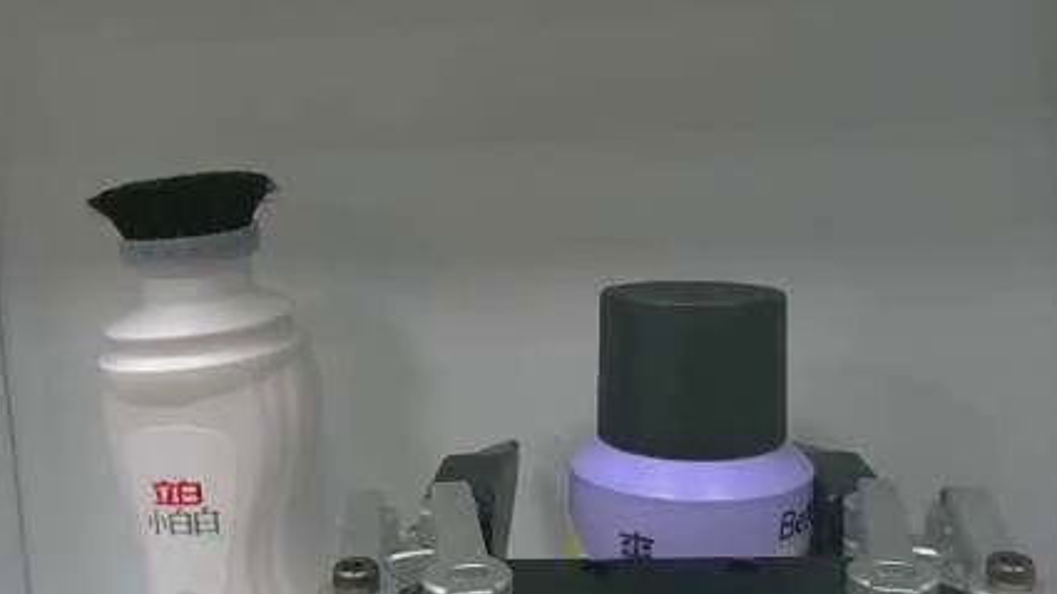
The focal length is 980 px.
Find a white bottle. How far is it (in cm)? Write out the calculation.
Position in the image: (210, 374)
Edge pixels: (134, 513), (315, 496)
Size in pixels = √((315 - 134)² + (513 - 496)²) = 182 px
Real size ≈ 3.4 cm
Depth = focal length × real size / size in pixels = 980 × 3.4 / 182 = 18.3 cm
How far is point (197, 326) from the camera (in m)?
0.191
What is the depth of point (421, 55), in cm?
24.1
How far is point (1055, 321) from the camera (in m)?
0.226
